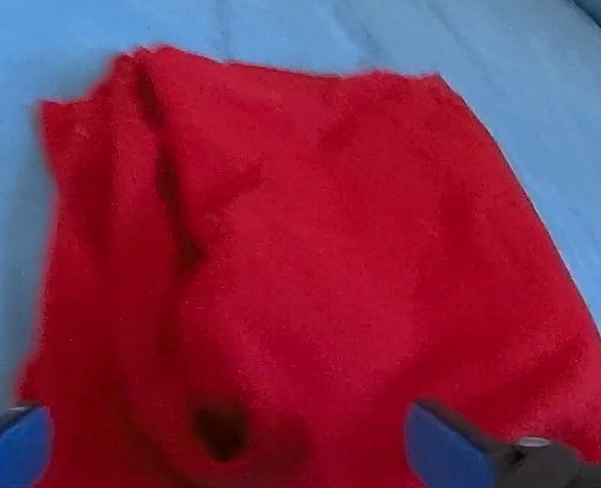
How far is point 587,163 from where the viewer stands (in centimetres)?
49.0

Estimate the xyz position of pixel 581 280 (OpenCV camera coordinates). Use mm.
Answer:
(172, 21, 361)

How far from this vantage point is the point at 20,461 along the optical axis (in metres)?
0.115

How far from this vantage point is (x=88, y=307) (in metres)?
0.204

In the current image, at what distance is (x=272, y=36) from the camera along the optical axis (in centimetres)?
45.3

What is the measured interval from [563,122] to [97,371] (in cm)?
48.2

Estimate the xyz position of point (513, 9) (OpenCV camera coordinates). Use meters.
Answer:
(0.283, -0.305, 0.759)

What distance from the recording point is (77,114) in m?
0.291

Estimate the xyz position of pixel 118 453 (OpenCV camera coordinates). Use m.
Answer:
(-0.054, 0.063, 0.177)

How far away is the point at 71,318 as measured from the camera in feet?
0.658

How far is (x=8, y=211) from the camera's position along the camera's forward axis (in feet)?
0.822

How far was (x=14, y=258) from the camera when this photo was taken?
235 mm

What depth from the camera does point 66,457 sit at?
0.564 ft
